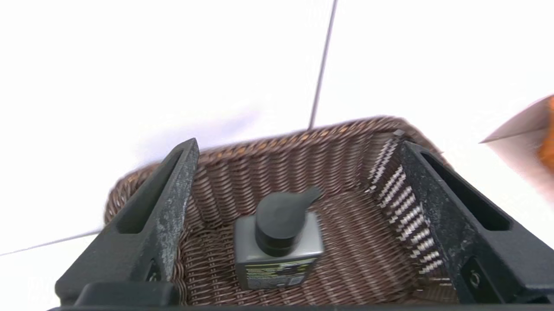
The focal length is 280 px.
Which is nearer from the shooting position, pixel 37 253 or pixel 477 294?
pixel 477 294

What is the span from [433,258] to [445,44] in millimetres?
201

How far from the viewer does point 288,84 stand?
8.88 inches

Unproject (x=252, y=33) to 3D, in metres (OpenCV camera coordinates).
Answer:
(-0.016, -0.081, 0.182)

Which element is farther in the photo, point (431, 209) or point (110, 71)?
point (110, 71)

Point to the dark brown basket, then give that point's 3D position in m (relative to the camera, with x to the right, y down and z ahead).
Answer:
(346, 147), at (0.074, -0.011, 0.295)

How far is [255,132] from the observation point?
26.0 cm

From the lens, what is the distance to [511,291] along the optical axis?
6.4 centimetres

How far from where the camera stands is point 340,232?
318 mm

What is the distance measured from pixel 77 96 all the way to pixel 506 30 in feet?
1.162

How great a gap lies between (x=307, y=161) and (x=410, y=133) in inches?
4.29

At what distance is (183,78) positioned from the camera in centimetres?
19.4

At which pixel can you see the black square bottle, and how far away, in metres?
(277,243), 0.171 metres

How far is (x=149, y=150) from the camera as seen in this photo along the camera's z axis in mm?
239

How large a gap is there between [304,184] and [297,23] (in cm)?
17.7

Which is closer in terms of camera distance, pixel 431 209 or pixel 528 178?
pixel 431 209

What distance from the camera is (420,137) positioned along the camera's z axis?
0.282 meters

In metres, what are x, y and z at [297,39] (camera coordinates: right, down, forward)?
(0.014, -0.083, 0.195)

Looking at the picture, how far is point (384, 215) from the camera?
32.6 centimetres
